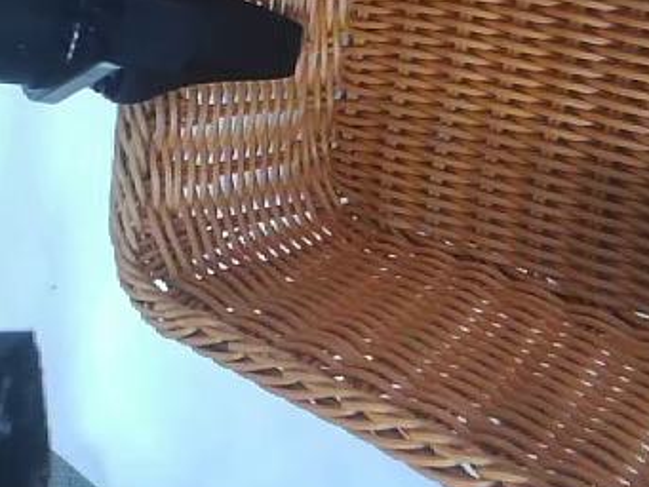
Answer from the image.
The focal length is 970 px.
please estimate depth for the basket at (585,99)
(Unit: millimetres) About 306 millimeters from the camera.
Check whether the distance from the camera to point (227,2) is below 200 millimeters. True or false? False
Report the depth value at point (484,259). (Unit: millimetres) Maybe 342 millimeters.
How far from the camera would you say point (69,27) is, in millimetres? Around 298 millimeters.
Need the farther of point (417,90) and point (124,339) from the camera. That would be point (124,339).
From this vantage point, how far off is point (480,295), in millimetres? I'd estimate 332 millimeters.
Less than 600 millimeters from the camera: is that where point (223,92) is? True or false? True
